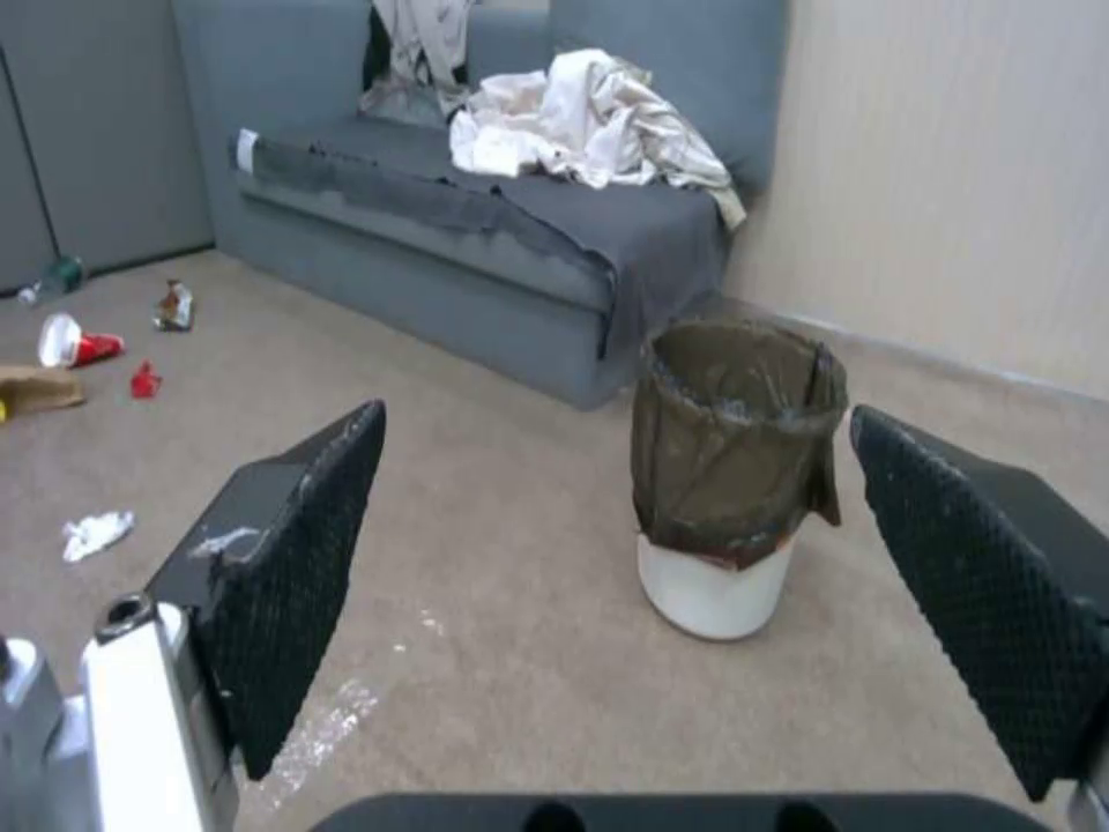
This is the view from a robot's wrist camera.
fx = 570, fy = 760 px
Q: is the trash can thinner than 14 cm across
1: Yes
2: No
A: 2
Q: At what distance from the camera does the trash can appear?
1: 40.5 cm
2: 62.1 cm
A: 2
